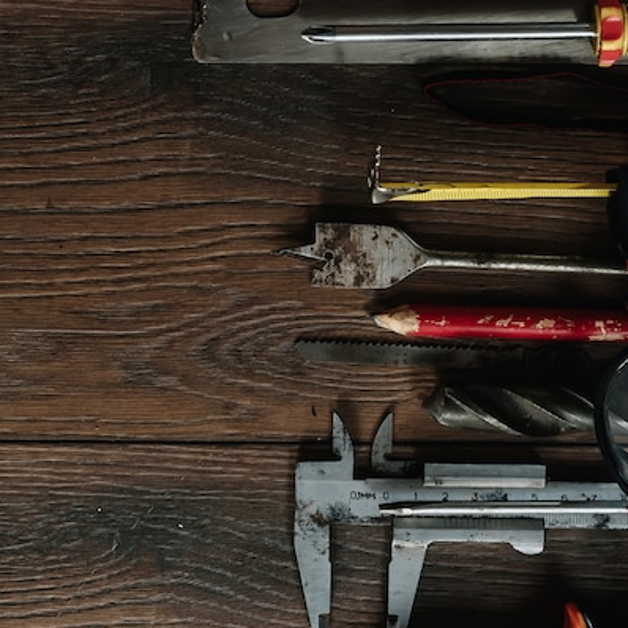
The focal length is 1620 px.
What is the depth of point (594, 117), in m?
0.541
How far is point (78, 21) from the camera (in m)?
0.534
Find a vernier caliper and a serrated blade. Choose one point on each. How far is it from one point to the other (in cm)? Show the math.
Vernier caliper: pixel (436, 513), depth ≈ 54.4 cm
Serrated blade: pixel (445, 354), depth ≈ 54.2 cm
Gap in the image plane ≈ 5.4 cm
Depth gap = 54.4 − 54.2 = 0.2 cm
Distance = √(gap in the image plane² + depth gap²) = √(5.4² + 0.2²) = 5.4 cm
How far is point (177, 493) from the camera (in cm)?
54.7
